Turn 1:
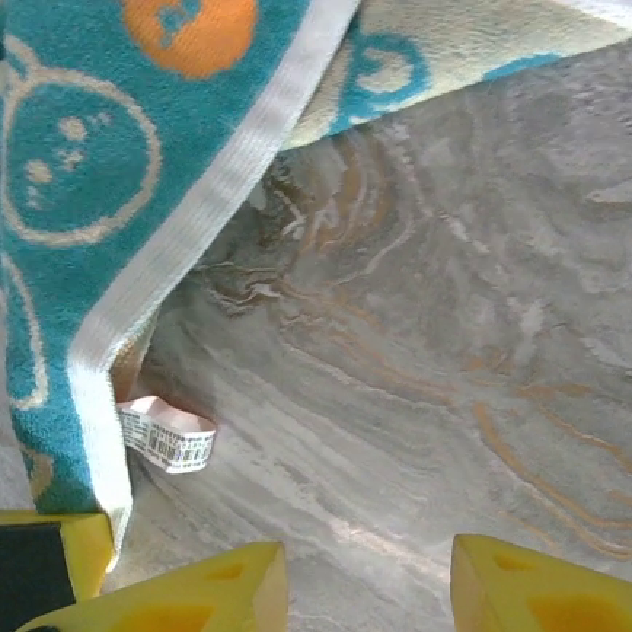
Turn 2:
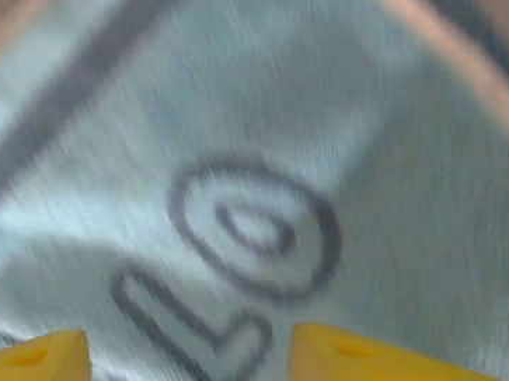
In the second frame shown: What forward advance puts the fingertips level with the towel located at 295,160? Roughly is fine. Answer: Moving straight along its axis, the tool tip reaches the level of the towel located at 295,160 after 5 cm.
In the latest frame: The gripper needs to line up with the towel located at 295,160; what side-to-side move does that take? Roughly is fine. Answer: The left-right offset of the towel located at 295,160 with respect to the end effector is 3 cm right.
